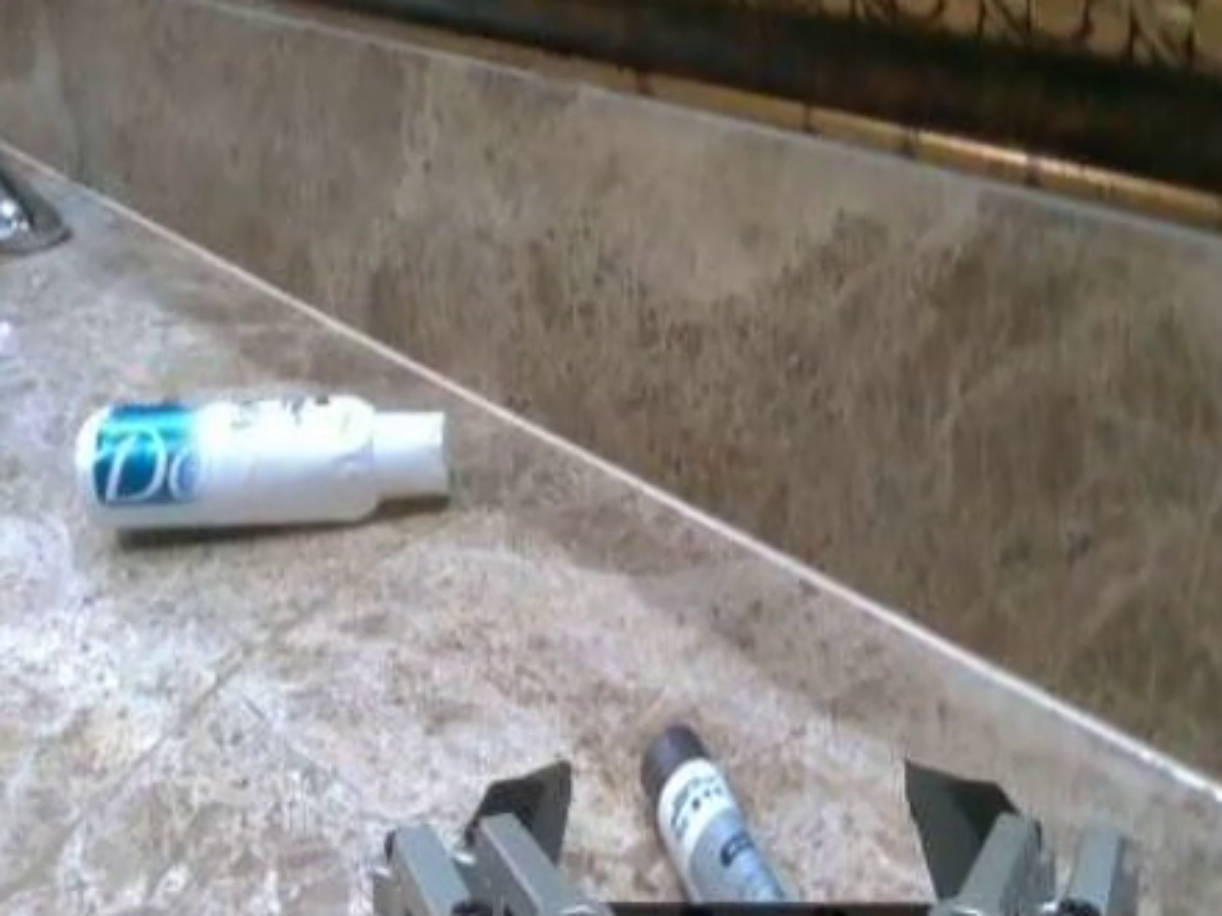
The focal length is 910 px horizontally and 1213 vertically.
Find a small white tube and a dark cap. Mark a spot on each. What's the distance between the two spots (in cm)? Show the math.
Small white tube: pixel (282, 460), depth ~ 36.2 cm
Dark cap: pixel (677, 741), depth ~ 26.0 cm
Offset across the image ~ 17.3 cm
Depth offset = 36.2 - 26.0 = 10.2 cm
Straight-line distance = sqrt(offset across the image**2 + depth offset**2) = sqrt(17.3**2 + 10.2**2) = 20.1 cm
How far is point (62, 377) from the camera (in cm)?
47.9
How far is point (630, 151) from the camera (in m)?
0.336
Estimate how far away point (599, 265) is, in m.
0.363
